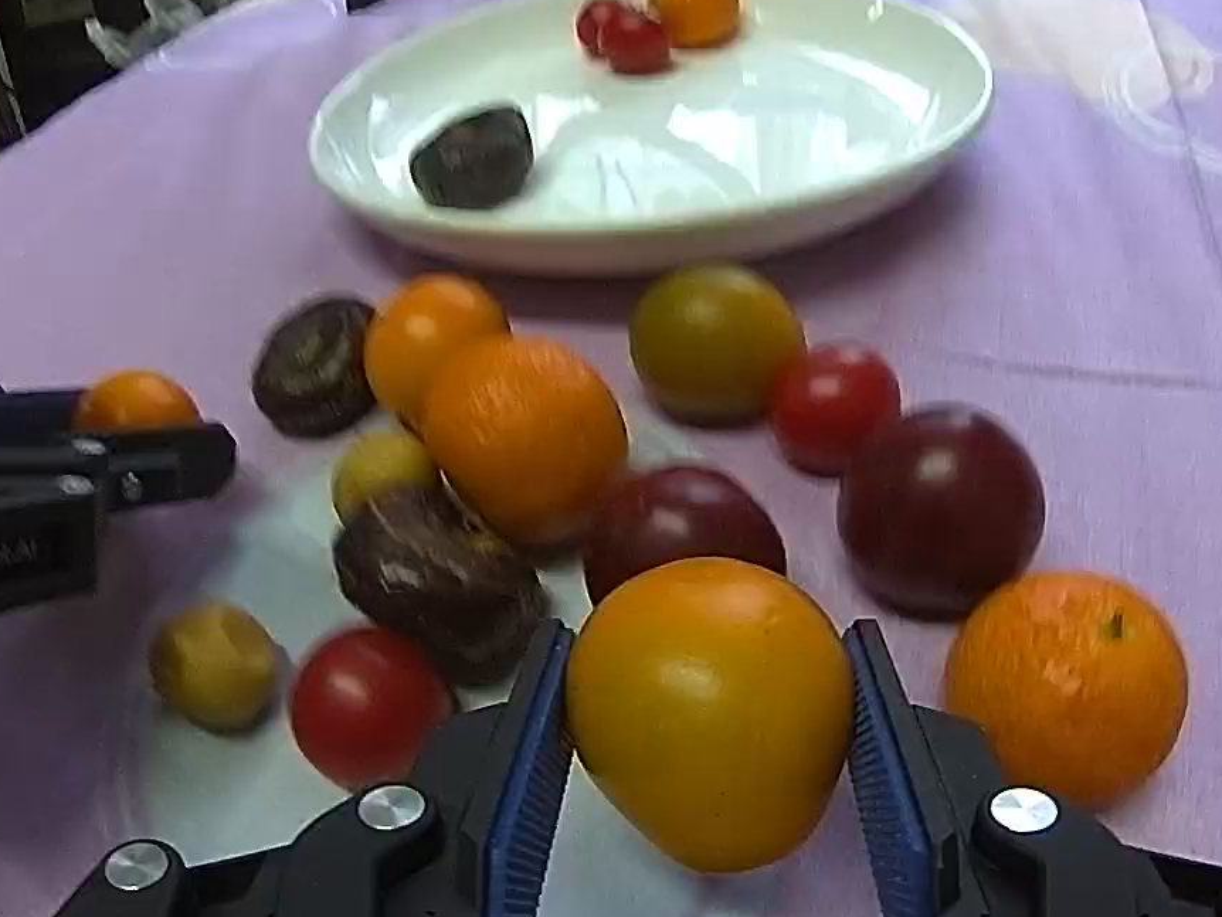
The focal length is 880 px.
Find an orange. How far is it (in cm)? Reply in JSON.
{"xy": [1063, 664], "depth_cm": 12.6}
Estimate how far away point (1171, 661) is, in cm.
12.8
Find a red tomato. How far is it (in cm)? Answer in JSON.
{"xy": [370, 696], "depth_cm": 13.8}
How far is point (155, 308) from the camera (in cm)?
27.1
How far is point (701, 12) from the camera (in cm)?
36.9
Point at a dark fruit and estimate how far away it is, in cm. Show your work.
Location: (937, 498)
Edges: (857, 570), (1021, 448)
Apparent span = √((1021 - 857)² + (570 - 448)²) = 204 px
True span ≈ 3.9 cm
Distance from the camera = focal length × true span / apparent span = 880 × 3.9 / 204 = 16.8 cm
